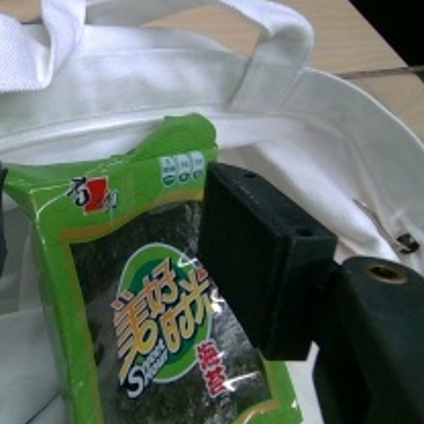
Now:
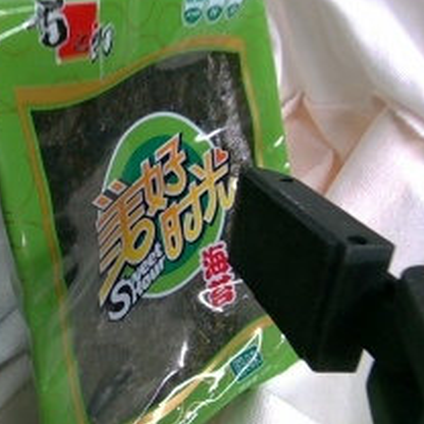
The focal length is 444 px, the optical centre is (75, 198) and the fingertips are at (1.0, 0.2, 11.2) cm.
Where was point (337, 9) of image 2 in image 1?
[279, 166]
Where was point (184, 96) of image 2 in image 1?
[170, 232]
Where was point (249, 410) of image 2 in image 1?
out of view
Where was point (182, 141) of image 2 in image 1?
[172, 263]
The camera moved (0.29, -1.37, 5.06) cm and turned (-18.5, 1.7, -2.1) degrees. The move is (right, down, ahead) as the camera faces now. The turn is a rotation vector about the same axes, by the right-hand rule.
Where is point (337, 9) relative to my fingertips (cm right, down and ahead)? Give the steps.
In image 1: (279, 166)
Lens distortion: small
With the camera's turn undone = (279, 166) rotated by (18.5, -1.7, 2.1) degrees = (282, 23)
Disparity in x = 282 − 337 = -55 px
Pixels from centre = 282 − 75 = 207 px
Depth = (focal length × move right − pixels from centre × move ahead) ÷ disparity = (444 × 0.29 − 207 × 5.06) ÷ (-55) = (128.76 − 1047.42) ÷ (-55) = -918.66 ÷ (-55) = 16.7 cm
Right of the camera ≈ 10.0 cm
Down from the camera ≈ -7.2 cm
From the fingertips = (right, down, depth) − fingertips = (10.0, -7.2, 16.7) − (1.0, 0.2, 11.2) = (9.0, -7.4, 5.5) cm
Would closing now pinch that exact spot? no
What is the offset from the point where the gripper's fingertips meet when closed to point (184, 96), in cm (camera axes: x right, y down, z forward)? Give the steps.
In image 1: (170, 232)
Lens distortion: small
With the camera's turn undone = (170, 232) rotated by (18.5, -1.7, 2.1) degrees = (160, 90)
Disparity in x = 160 − 184 = -24 px
Pixels from centre = 160 − 75 = 85 px
Depth = (focal length × move right − pixels from centre × move ahead) ÷ disparity = (444 × 0.29 − 85 × 5.06) ÷ (-24) = (128.76 − 430.1) ÷ (-24) = -301.34 ÷ (-24) = 12.6 cm
Right of the camera = (x − centre x) × depth ÷ focal length = (184 − 75) × 12.6 ÷ 444 = 3.1 cm
Down from the camera = (y − centre y) × depth ÷ focal length = (96 − 198) × 12.6 ÷ 444 = -2.9 cm
From the fingertips = (right, down, depth) − fingertips = (3.1, -2.9, 12.6) − (1.0, 0.2, 11.2) = (2.1, -3.1, 1.4) cm
Would closing now pinch that exact spot? no
